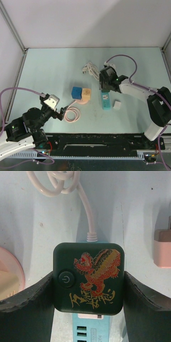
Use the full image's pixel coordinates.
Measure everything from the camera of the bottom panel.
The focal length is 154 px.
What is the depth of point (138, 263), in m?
0.207
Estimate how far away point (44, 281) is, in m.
0.116
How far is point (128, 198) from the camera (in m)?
0.193
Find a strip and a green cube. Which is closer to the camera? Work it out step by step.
Strip: pixel (90, 331), depth: about 17.9 cm
Green cube: pixel (94, 267), depth: about 11.5 cm
Comparison: 11.5 < 17.9
Closer to the camera: green cube
